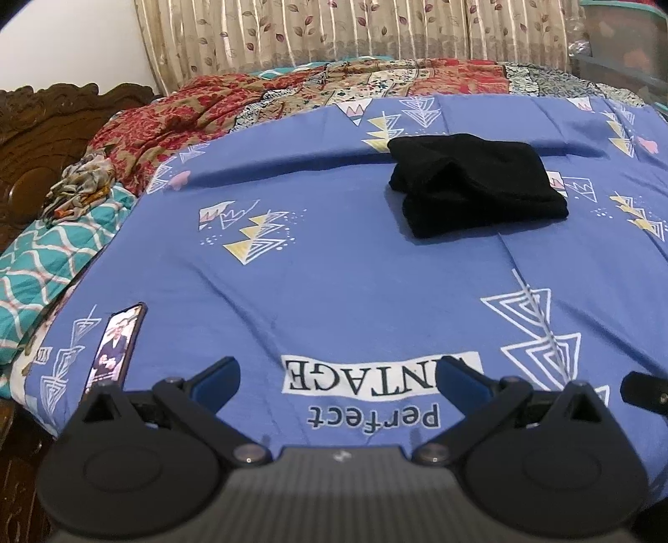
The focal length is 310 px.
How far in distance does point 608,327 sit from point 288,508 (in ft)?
0.983

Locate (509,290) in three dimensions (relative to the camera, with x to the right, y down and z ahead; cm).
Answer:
(16.7, 0.3, 27.8)

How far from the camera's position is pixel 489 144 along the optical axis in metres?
0.385

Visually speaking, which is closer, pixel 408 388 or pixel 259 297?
pixel 408 388

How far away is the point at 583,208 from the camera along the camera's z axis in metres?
0.352

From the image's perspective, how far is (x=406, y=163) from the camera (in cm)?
34.0

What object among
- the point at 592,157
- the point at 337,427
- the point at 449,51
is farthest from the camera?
the point at 449,51

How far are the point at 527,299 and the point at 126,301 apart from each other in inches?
20.32

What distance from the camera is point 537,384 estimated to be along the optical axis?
0.200 metres

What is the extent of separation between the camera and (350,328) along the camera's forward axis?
0.283m

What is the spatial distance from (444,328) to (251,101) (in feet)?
2.755

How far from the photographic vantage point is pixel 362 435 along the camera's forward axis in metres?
0.208

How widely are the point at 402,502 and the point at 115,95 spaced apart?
4.998 feet

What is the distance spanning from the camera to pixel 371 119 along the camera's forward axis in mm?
585

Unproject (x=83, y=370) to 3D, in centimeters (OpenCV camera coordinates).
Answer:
(-34.2, 10.9, 29.6)

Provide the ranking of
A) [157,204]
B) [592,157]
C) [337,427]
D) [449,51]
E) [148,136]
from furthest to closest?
[449,51]
[148,136]
[157,204]
[592,157]
[337,427]

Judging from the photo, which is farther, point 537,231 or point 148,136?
point 148,136

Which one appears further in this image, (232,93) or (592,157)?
(232,93)

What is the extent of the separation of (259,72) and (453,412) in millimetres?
1433

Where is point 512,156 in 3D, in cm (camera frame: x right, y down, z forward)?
(23.9, -18.3, 36.0)

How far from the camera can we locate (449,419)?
202 mm

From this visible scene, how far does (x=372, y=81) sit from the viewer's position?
27.13 inches

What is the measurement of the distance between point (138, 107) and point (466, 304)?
4.941ft
